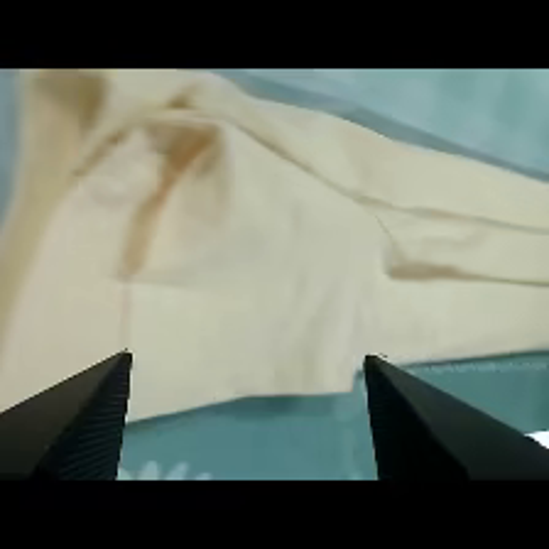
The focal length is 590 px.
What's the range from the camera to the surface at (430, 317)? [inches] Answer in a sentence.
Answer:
The estimated depth of the surface at (430, 317) from the camera is 19 in.
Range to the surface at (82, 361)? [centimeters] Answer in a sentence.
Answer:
The surface at (82, 361) lies at roughly 30 cm from the camera.
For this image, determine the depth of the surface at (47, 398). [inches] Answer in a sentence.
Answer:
From where the picture was taken, the surface at (47, 398) is about 4 in away.
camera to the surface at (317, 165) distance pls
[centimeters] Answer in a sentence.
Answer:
Relative to the camera, the surface at (317, 165) sits at a depth of 37 cm.
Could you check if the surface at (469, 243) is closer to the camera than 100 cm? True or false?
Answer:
true
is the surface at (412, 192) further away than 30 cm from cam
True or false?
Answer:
true
